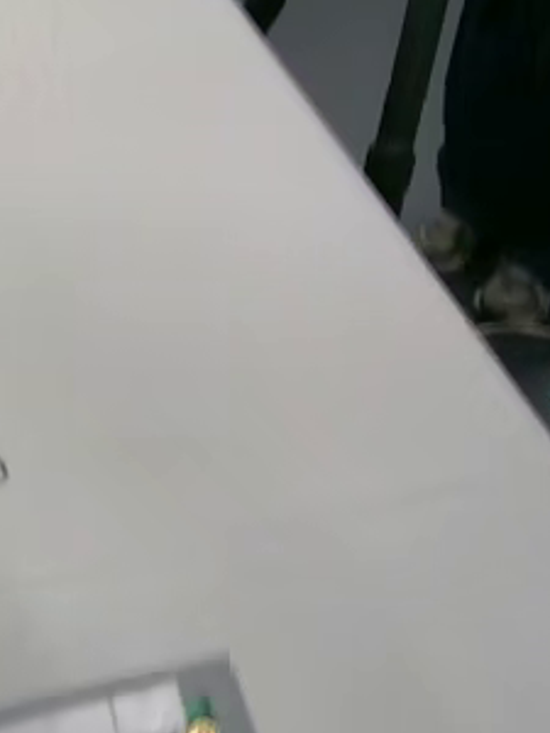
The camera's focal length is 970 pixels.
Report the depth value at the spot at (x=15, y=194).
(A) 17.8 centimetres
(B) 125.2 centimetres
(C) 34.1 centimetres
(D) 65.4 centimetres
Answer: D
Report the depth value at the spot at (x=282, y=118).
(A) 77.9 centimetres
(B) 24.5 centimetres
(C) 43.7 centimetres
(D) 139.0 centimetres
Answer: A
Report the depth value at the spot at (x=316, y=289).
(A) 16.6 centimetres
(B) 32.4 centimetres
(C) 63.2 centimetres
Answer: C
